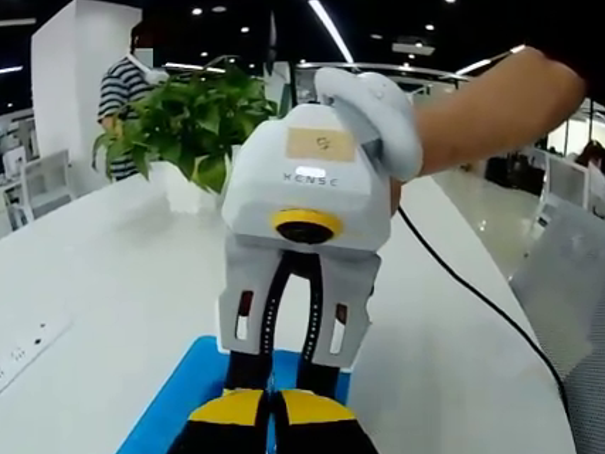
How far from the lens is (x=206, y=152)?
550mm

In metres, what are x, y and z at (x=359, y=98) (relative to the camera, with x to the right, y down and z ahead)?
(0.024, -0.052, 0.112)

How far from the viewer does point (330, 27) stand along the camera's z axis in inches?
161.79

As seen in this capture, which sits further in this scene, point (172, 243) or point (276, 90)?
point (276, 90)

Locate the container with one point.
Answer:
(182,410)

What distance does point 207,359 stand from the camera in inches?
8.38

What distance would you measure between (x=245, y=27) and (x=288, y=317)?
4.991 metres

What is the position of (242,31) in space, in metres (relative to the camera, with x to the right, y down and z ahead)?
(-0.852, -3.175, 4.031)

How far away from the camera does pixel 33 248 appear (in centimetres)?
47.6

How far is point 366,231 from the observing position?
12.0 centimetres

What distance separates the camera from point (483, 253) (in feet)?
1.554

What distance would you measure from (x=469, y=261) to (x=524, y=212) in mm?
4097

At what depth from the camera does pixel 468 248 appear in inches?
19.26

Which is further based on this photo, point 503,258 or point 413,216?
point 503,258

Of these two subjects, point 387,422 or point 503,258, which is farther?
point 503,258

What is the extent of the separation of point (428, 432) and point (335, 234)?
19.4 centimetres

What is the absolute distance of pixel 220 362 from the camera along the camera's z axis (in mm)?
222

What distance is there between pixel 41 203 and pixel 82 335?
7.264 ft
